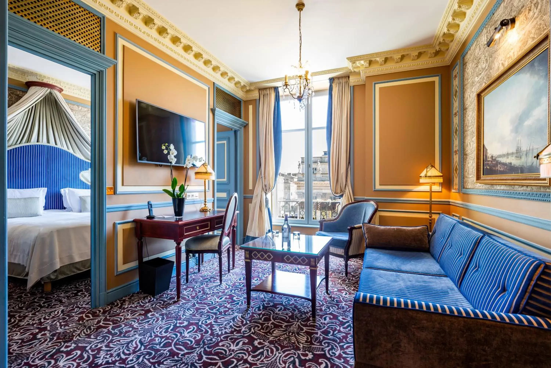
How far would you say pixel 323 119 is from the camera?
4605mm

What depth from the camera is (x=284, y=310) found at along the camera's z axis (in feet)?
7.75

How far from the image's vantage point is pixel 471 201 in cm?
279

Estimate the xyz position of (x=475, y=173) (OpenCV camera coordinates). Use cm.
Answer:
(209, -10, 266)

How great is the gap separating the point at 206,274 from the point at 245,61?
3145 mm

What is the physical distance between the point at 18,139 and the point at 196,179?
2.84 metres

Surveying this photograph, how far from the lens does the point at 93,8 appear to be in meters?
2.39

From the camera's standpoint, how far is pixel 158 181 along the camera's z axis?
3.12 m

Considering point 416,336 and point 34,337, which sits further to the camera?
point 34,337

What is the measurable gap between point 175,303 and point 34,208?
2.82m

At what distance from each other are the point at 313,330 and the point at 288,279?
0.67 metres

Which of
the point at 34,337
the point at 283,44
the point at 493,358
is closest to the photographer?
the point at 493,358

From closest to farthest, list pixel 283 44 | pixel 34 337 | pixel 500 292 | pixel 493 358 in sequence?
pixel 493 358 → pixel 500 292 → pixel 34 337 → pixel 283 44

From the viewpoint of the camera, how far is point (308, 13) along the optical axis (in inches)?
110

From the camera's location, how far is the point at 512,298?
115 centimetres

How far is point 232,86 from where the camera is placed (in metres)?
4.55

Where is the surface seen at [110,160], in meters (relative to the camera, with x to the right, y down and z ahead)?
(-1.66, -0.24, 2.56)

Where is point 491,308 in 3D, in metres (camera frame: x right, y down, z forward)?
(1.09, 0.63, 1.28)

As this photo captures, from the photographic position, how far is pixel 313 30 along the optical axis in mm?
3105

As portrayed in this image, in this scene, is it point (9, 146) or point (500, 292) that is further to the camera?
point (9, 146)

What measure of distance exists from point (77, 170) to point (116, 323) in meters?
3.80

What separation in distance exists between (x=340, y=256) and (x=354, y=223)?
0.68 metres

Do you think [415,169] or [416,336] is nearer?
[416,336]
